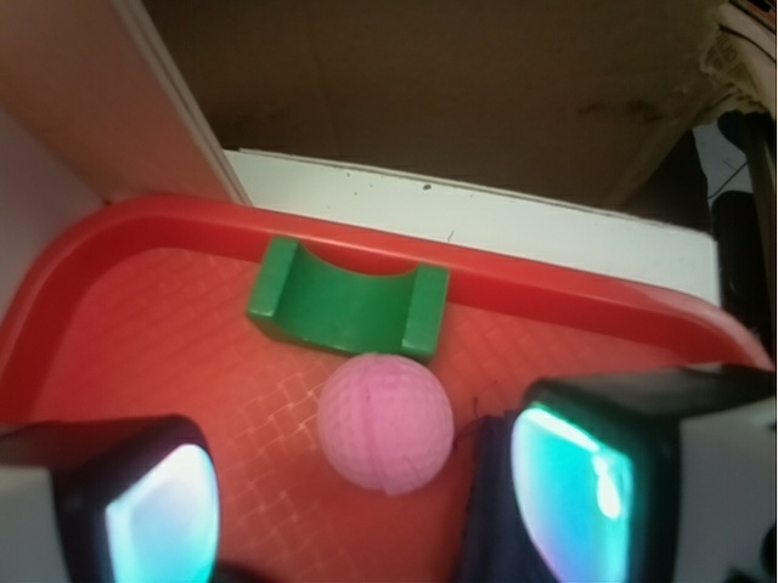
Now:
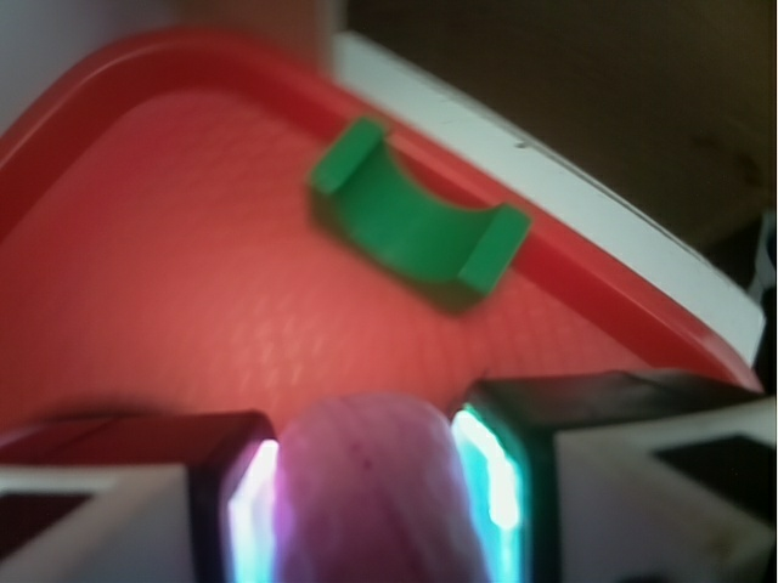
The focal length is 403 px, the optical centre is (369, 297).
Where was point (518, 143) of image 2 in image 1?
[424, 186]
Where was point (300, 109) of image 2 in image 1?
[224, 241]
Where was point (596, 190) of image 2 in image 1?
[507, 198]
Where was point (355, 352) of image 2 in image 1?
hidden
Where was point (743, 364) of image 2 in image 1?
[697, 307]
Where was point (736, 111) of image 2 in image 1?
[606, 70]
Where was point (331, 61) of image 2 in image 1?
[232, 192]
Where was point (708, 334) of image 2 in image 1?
[652, 294]
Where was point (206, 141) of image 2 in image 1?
[156, 299]
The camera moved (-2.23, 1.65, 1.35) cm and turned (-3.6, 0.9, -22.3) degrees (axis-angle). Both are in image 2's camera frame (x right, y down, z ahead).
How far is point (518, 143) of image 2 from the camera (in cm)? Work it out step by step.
Match in image 1: (424, 186)
Lens distortion: small
With the camera's turn undone = (424, 186) rotated by (3.6, -0.9, 22.3) degrees = (462, 188)
Parallax in x = 462 − 518 = -56 px
Pixels from centre = 462 − 369 = 93 px
Depth = (focal length × move right − pixels from centre × move ahead) / parallax = (403 × (-2.23) − 93 × 1.35) / (-56) = (-898.69 − 125.55) / (-56) = -1024.24 / (-56) = 18.3 cm
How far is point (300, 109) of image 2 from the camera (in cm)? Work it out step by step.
Match in image 1: (224, 241)
Lens distortion: small
With the camera's turn undone = (224, 241) rotated by (3.6, -0.9, 22.3) degrees = (252, 162)
Parallax in y = 162 − 109 = 53 px
Pixels from centre = 162 − 297 = -135 px
Depth = (focal length × move down − pixels from centre × move ahead) / parallax = (403 × 1.65 − (-135) × 1.35) / 53 = (664.95 − (-182.25)) / 53 = 847.2 / 53 = 16.0 cm
